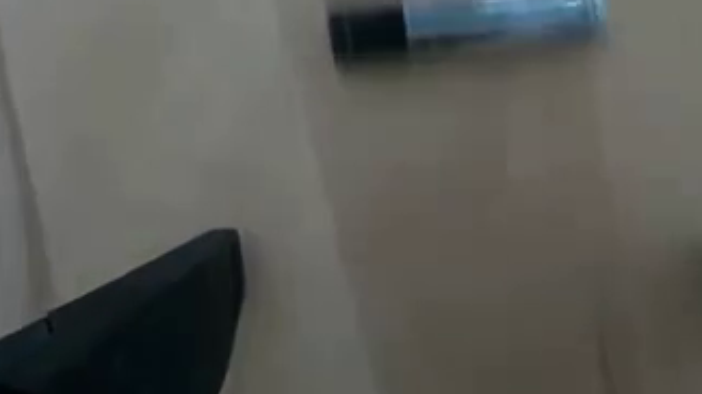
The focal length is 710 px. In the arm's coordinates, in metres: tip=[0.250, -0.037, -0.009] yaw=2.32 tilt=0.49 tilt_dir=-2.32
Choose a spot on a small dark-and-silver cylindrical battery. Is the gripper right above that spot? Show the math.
Small dark-and-silver cylindrical battery: pixel (464, 14)
Where the gripper would land: (475, 256)
Offset right in the picture: about -0.001 m
Offset up in the picture: about 0.039 m
Picture right, in the arm's axes = (cos(yaw), sin(yaw)) = (cos(2.32), sin(2.32)) = (-0.681, 0.732)
Picture up, in the arm's axes = (-sin(yaw), cos(yaw)) = (-0.732, -0.681)
Move = offset right * picture right + offset up * picture up = -0.001 * (-0.681, 0.732) + 0.039 * (-0.732, -0.681) = (-0.028, -0.027) m
Goal = tip + move = (0.250, -0.037) + (-0.028, -0.027) = (0.222, -0.064) m
Length of the move = sqrt((-0.028)^2 + (-0.027)^2) = 0.039 m
Lined up (within 0.02 m)? 0.039 >= 0.02, so no
